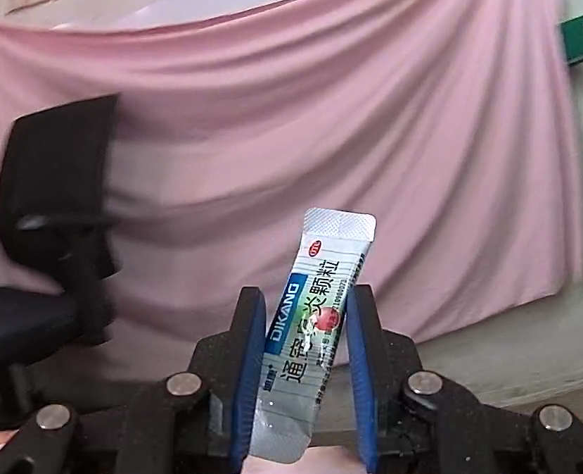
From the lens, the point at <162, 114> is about 105.2 centimeters away.
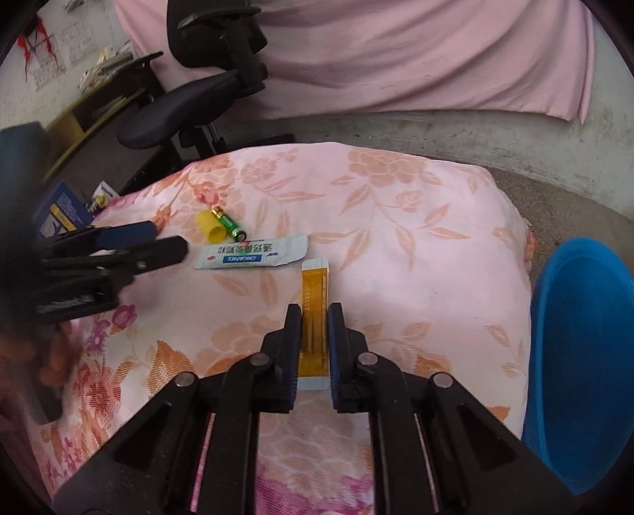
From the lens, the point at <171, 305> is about 13.6 centimeters away.
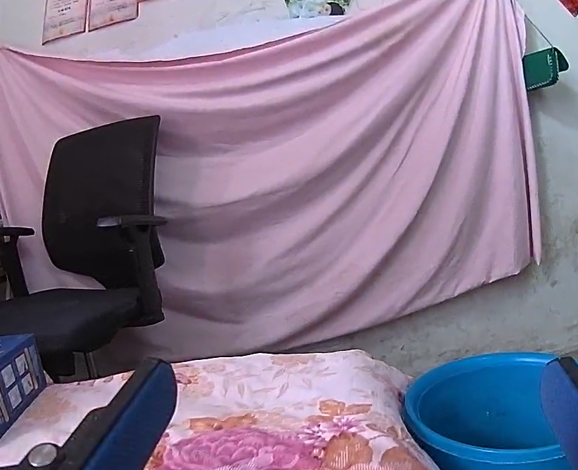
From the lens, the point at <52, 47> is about 131.3 centimeters away.
